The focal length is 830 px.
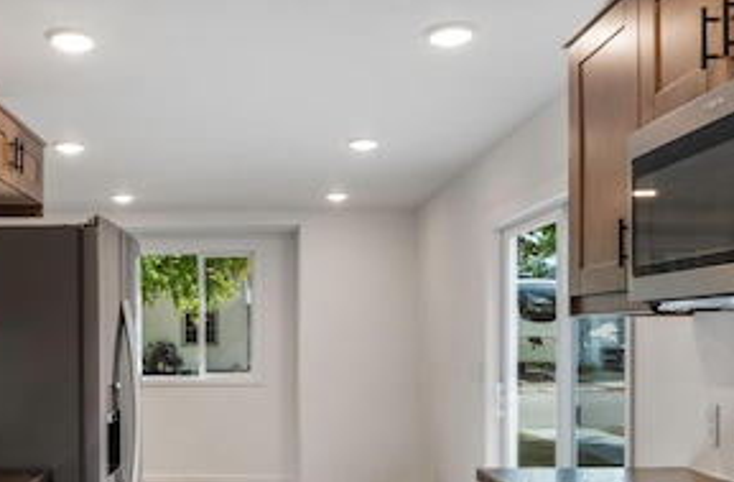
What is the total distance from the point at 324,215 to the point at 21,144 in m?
3.62

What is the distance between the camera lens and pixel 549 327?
4359 millimetres

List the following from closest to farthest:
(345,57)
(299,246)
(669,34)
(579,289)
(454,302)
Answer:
1. (669,34)
2. (579,289)
3. (345,57)
4. (454,302)
5. (299,246)

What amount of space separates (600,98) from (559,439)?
6.39ft

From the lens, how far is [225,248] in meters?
7.27

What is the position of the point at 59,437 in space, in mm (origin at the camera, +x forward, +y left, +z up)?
(2650, 1044, -665)

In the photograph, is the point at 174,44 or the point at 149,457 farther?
the point at 149,457

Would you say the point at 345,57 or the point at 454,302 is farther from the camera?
the point at 454,302

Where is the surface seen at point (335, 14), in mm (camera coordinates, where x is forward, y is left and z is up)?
(2724, 116, 711)

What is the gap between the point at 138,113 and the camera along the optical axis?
3.80 metres

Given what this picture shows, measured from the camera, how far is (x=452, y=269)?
5774 mm

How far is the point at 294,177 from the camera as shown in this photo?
5.48 metres

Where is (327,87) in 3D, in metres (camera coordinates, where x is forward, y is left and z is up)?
(3.53, 0.18, 0.63)

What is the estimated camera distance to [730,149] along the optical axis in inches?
68.0

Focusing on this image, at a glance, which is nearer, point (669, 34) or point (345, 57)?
point (669, 34)

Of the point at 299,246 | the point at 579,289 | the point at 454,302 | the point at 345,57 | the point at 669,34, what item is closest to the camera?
the point at 669,34

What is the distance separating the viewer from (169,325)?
7.22m

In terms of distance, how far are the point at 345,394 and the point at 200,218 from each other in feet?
6.15

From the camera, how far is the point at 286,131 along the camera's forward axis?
168 inches

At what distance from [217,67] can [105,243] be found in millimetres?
837

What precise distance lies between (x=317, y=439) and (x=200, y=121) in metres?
3.52

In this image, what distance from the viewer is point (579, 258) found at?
252 cm

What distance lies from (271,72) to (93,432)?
1.54m
